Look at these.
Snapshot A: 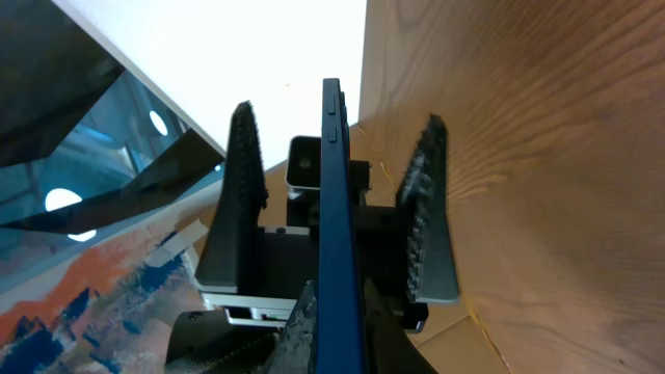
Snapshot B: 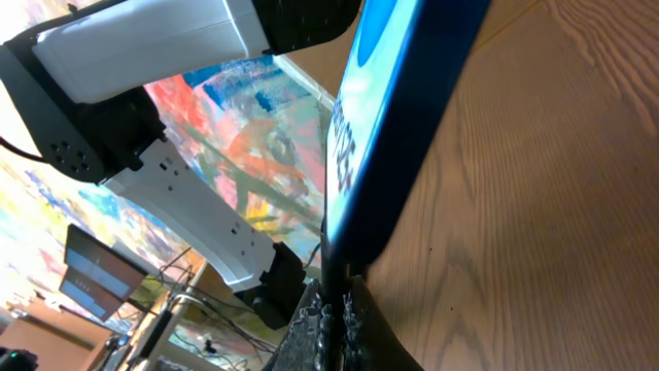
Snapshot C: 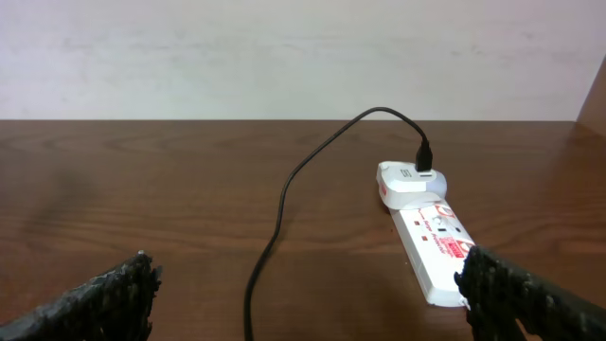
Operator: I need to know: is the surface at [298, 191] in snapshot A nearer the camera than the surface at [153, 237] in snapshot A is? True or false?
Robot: True
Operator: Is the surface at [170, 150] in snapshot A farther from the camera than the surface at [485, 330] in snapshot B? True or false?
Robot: True
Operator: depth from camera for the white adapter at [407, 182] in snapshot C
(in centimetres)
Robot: 33 cm
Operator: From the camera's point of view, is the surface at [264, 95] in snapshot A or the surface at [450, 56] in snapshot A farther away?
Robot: The surface at [264, 95] in snapshot A
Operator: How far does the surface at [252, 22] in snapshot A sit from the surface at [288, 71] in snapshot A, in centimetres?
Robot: 15 cm
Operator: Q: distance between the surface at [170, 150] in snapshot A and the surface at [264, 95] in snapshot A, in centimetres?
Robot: 26 cm
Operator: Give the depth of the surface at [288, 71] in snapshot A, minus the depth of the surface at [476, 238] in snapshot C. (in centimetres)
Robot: 27 cm
